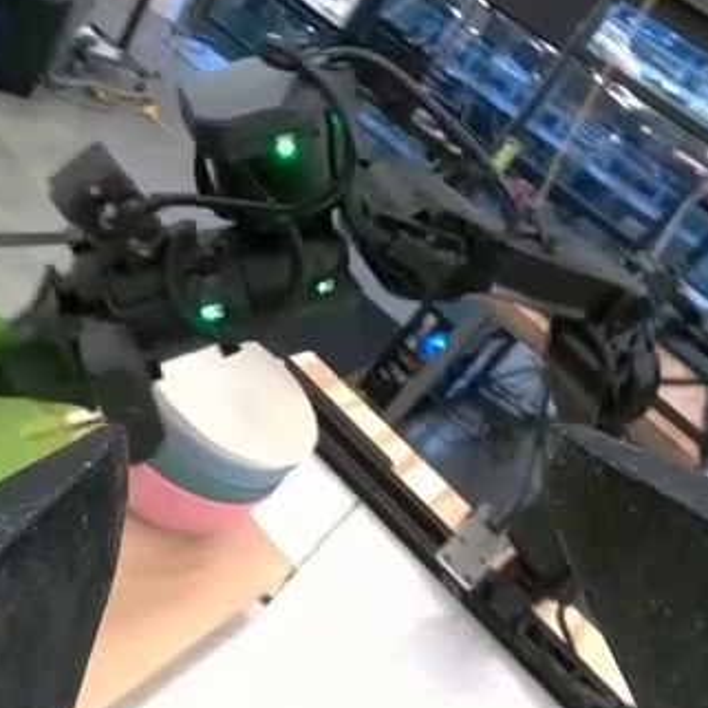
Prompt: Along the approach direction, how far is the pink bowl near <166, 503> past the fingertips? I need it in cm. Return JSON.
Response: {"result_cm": 34.3}

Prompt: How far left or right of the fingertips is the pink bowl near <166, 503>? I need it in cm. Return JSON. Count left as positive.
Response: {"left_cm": 8.9}

